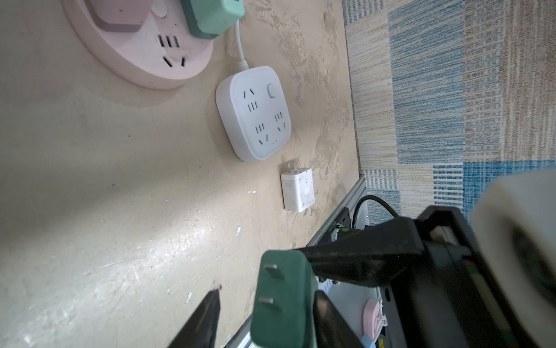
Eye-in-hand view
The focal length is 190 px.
(1) Would the fingertips stop short of the white square power strip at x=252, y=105 with the gripper advancing 0.2 m? (yes/no)
Solution: no
(2) Considering the location of the white square power strip at x=252, y=105, what displacement along the camera's left/right, up/down and forward/back would the green plug at x=282, y=325 need to reach it? (Unit: metres)
Solution: left: 0.024 m; up: 0.133 m; forward: 0.136 m
